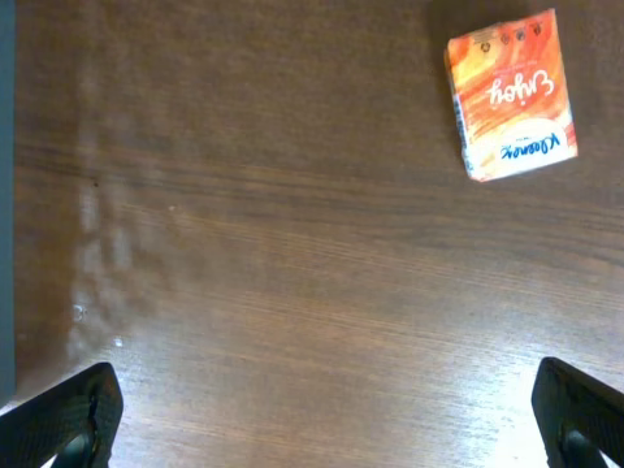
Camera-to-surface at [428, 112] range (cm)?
24.4 centimeters

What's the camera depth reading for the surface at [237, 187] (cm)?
26.8 centimeters

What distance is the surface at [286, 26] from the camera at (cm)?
24.2 centimeters

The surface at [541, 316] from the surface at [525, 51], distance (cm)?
16.2 centimeters

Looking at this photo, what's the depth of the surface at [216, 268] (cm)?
28.3 centimeters

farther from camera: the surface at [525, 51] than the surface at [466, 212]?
no

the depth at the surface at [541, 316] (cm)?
26.5 centimeters

